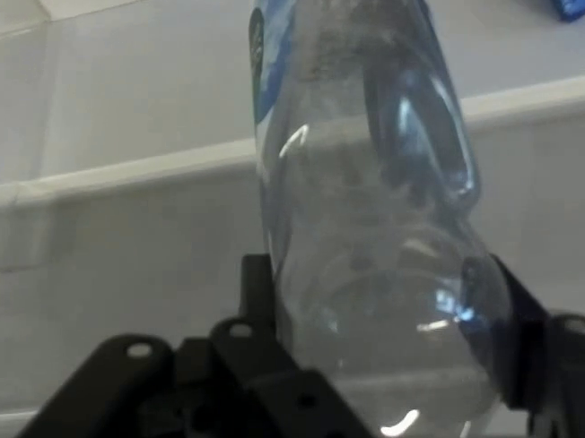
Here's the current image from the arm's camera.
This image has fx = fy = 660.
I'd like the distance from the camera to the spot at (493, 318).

Estimated at 0.139 meters.

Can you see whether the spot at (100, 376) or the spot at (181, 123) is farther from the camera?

I think the spot at (181, 123).

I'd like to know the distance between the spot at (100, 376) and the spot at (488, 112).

Looks like 0.196 meters.

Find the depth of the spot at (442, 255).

0.140 meters, roughly.

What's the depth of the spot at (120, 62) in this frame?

0.313 meters or so.

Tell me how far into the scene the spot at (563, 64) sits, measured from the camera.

About 0.253 meters from the camera.

